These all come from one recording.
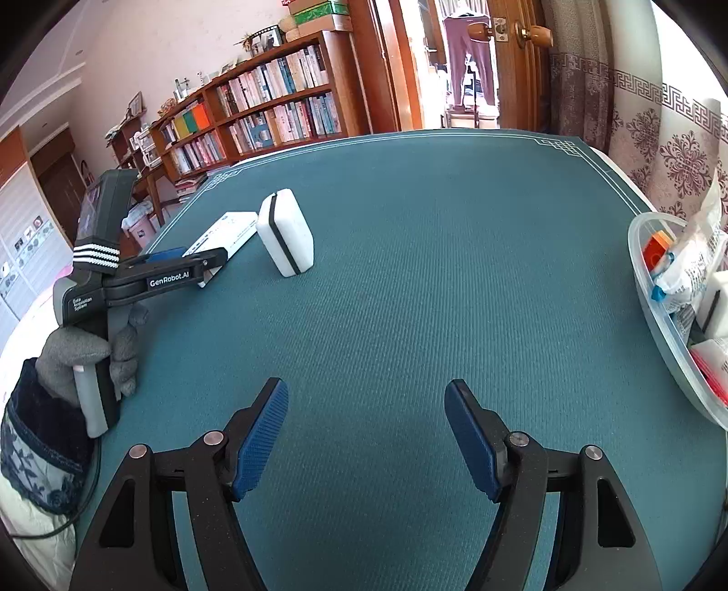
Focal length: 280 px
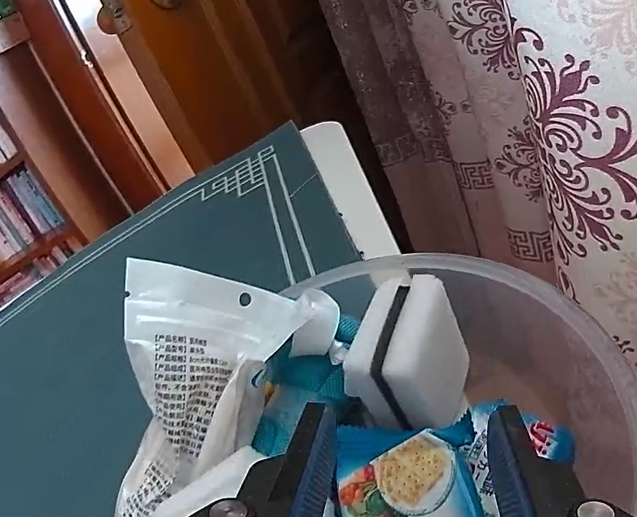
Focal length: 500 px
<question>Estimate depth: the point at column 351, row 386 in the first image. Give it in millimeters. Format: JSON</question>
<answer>{"estimate_mm": 160}</answer>
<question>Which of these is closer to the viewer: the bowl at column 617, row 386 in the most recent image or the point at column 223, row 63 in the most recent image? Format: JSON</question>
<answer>{"estimate": "bowl at column 617, row 386 in the most recent image"}</answer>
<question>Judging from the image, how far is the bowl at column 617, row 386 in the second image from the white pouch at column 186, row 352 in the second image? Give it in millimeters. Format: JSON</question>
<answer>{"estimate_mm": 150}</answer>
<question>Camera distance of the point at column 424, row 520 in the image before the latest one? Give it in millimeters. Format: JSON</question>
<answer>{"estimate_mm": 104}</answer>
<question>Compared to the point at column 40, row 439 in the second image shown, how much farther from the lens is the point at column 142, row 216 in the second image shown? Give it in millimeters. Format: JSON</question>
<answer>{"estimate_mm": 198}</answer>
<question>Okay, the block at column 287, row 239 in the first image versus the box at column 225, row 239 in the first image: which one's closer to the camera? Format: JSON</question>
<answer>{"estimate": "block"}</answer>
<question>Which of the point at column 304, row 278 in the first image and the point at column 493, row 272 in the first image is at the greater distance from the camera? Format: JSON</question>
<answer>{"estimate": "point at column 304, row 278 in the first image"}</answer>
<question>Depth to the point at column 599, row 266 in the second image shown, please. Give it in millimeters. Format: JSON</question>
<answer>{"estimate_mm": 215}</answer>
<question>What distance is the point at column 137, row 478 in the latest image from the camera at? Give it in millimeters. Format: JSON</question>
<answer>{"estimate_mm": 171}</answer>
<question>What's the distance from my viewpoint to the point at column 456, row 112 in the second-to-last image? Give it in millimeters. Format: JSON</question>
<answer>{"estimate_mm": 2268}</answer>
